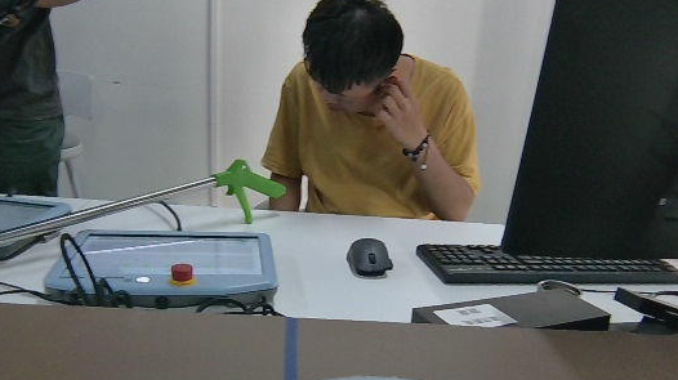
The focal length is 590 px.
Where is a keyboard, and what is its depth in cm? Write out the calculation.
Pixel: (471, 264)
Endpoints: (425, 263), (675, 268)
Span in the image = √((675 − 425)² + (268 − 263)²) = 250 px
True span ≈ 43.0 cm
Depth = focal length × true span / span in the image = 590 × 43.0 / 250 = 101.5 cm
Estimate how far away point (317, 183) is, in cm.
125.8
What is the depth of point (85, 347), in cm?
47.6
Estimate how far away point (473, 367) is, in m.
0.49
